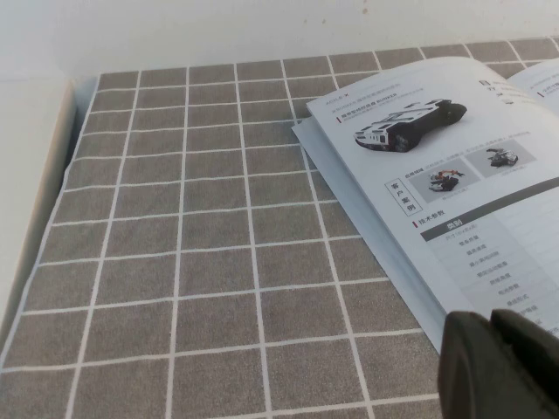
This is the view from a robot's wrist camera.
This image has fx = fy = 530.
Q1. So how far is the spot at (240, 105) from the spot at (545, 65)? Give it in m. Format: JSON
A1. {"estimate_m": 0.302}

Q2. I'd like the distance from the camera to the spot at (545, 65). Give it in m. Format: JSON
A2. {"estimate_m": 0.522}

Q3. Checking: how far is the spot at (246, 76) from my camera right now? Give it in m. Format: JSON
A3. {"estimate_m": 0.563}

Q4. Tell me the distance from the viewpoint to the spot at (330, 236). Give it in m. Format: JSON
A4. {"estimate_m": 0.369}

